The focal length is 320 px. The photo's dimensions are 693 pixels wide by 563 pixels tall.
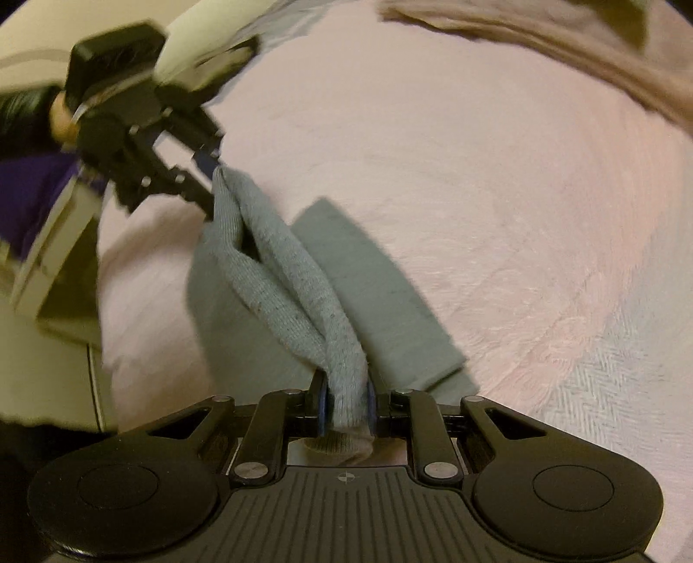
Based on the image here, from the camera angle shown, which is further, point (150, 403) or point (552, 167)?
point (150, 403)

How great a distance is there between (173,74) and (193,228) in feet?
2.508

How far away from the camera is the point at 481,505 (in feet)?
0.151

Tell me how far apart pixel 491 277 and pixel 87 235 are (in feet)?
3.925

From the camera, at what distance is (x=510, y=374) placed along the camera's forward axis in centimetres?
19.6

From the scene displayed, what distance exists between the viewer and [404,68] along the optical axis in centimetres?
36.5

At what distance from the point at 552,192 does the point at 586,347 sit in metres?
0.138

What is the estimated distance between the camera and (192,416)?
0.078 meters

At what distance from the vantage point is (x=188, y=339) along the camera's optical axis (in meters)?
0.331

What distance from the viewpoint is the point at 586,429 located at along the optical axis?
0.519 ft

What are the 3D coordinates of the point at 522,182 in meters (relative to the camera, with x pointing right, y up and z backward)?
(0.164, 0.107, -0.241)

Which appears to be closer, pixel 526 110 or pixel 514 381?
pixel 514 381

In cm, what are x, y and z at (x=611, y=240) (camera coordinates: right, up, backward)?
(22.4, 5.0, -19.1)

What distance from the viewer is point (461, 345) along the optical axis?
0.719ft

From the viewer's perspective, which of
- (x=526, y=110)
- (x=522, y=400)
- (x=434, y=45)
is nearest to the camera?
(x=522, y=400)

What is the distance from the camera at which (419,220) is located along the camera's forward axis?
26.9 centimetres

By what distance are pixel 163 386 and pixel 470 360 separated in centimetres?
32.8

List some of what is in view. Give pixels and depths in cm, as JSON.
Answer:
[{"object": "pink bed", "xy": [477, 173], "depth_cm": 26.2}]
